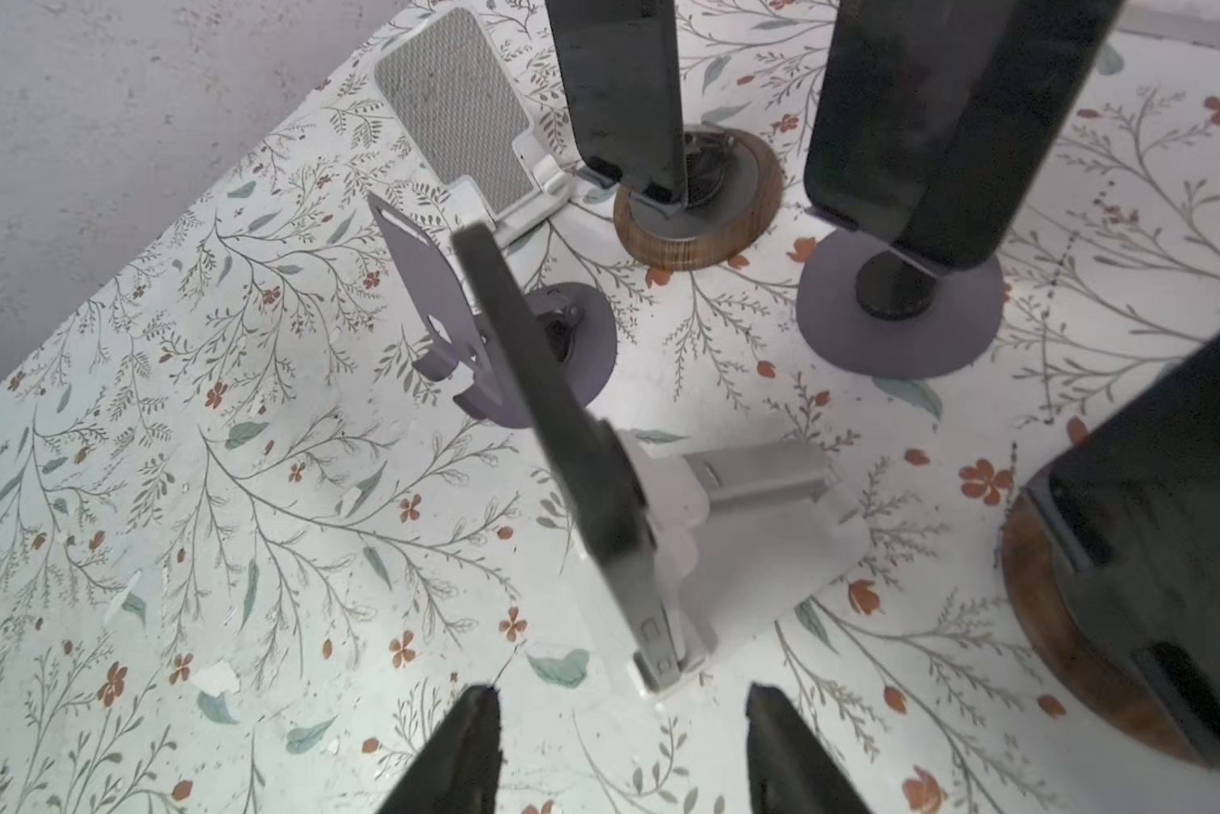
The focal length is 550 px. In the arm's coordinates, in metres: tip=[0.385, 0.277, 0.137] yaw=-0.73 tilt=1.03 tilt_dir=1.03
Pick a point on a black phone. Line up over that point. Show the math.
Black phone: pixel (566, 456)
Going straight down, the gripper lands at: (721, 731)
Offset right in the image ≈ 0.005 m (as if seen from straight overhead; perspective puts the point's pixel left of the landing spot)
Offset up in the image ≈ 0.027 m
Image right, in the arm's axes = (cos(yaw), sin(yaw)) = (cos(-0.73), sin(-0.73)) = (0.745, -0.667)
Image up, in the arm's axes = (-sin(yaw), cos(yaw)) = (0.667, 0.745)
Move = offset right × image right + offset up × image up = 0.005 × (0.745, -0.667) + 0.027 × (0.667, 0.745) = (0.022, 0.017) m
Goal = tip + move = (0.385, 0.277) + (0.022, 0.017) = (0.407, 0.294) m
Length of the move = √(0.022² + 0.017²) = 0.028 m
Lined up before moving (within 0.02 m)? 0.028 ≥ 0.02, so no
